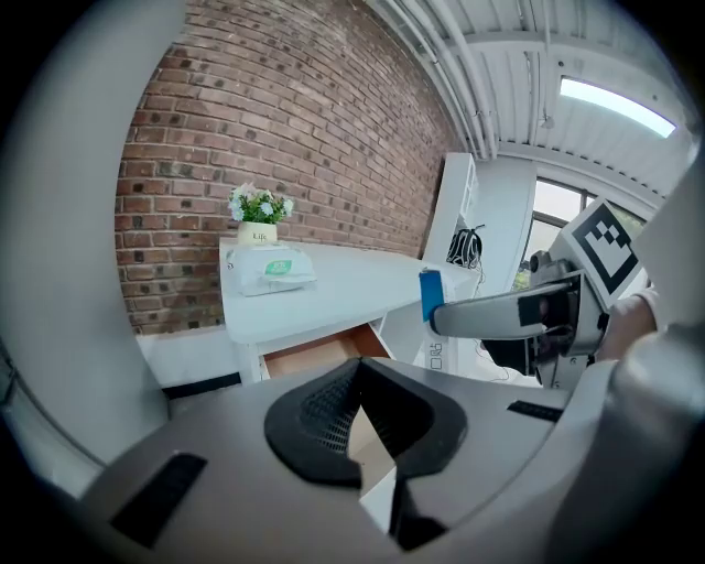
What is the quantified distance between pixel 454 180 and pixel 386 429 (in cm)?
194.0

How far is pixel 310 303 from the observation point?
0.713ft

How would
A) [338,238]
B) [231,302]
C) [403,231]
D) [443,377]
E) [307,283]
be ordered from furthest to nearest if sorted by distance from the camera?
[403,231]
[338,238]
[307,283]
[231,302]
[443,377]

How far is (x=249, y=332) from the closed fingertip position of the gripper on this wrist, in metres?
0.108

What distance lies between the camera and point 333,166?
0.729 metres

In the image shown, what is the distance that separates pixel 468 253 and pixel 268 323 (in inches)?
72.15

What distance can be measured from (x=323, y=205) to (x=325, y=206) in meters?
0.014

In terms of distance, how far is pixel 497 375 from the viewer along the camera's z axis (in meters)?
1.140

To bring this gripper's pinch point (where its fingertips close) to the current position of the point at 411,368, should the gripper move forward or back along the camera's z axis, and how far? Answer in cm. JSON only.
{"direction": "back", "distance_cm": 1.9}

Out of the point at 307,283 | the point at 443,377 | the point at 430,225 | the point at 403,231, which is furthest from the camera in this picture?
the point at 430,225

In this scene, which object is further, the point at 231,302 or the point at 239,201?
the point at 239,201

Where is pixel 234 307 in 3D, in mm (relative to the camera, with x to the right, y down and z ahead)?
(-133, 30, 158)

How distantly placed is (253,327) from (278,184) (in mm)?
669

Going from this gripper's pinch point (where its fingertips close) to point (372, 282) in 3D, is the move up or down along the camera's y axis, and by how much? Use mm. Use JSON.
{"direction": "up", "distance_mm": 48}

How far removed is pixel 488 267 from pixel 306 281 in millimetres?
2903

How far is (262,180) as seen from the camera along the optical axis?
547mm

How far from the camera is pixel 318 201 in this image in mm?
753

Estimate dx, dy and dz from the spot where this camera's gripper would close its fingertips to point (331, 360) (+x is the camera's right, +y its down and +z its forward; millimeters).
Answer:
(-71, 160, 302)

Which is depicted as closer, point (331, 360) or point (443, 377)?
point (443, 377)

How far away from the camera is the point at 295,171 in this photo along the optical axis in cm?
62.0

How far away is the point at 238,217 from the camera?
368mm

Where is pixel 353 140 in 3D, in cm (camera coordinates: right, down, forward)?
(-1.0, -74.8, 73.3)

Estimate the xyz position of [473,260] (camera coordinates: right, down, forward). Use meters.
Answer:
(1.209, -0.203, 1.487)

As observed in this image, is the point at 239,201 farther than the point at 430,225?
No

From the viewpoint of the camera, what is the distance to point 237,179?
481mm

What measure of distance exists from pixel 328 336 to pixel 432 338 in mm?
354

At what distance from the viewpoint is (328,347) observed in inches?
17.29
